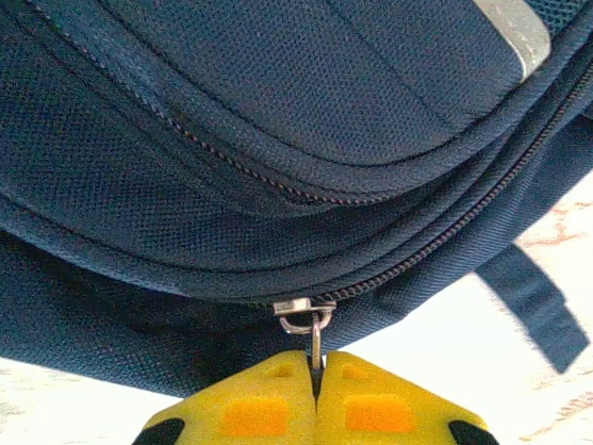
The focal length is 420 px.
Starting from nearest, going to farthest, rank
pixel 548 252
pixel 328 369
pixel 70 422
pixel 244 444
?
pixel 244 444 < pixel 328 369 < pixel 70 422 < pixel 548 252

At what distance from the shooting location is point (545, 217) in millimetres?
200

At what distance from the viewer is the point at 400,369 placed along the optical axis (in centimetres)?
19.3

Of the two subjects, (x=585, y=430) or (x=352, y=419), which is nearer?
(x=352, y=419)

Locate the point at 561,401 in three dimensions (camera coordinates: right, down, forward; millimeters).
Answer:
(152, 103, 236)

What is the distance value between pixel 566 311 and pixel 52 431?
9.62 inches

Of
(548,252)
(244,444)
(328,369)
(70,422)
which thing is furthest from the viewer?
(548,252)

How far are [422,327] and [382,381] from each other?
0.413 ft

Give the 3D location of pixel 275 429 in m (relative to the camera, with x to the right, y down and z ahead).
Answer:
(-0.004, 0.035, 0.070)

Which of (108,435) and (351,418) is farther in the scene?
(108,435)

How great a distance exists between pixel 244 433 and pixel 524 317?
0.19 metres

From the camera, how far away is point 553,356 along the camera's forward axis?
0.23 m

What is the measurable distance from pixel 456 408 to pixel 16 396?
0.15 metres

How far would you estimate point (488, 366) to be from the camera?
21.1 centimetres

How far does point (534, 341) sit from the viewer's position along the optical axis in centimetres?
21.8

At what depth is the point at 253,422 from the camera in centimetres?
7.2

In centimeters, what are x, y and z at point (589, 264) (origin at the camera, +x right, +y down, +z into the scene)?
(15.5, 2.2, 21.7)

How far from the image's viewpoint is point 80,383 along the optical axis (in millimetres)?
149

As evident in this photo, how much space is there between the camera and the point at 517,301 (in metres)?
0.21

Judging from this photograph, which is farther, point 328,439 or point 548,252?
point 548,252

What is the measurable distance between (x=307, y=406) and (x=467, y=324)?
0.16 meters

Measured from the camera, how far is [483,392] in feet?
0.70
